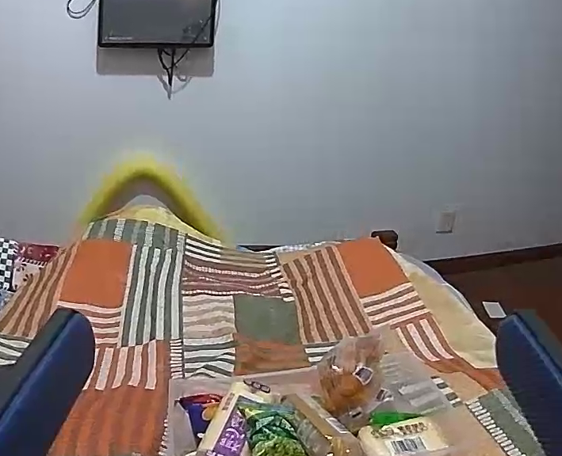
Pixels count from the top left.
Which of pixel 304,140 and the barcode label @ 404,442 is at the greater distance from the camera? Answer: pixel 304,140
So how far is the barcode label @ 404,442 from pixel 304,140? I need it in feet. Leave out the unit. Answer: 5
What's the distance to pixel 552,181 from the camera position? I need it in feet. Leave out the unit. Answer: 7
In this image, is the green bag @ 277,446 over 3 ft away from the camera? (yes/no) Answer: No
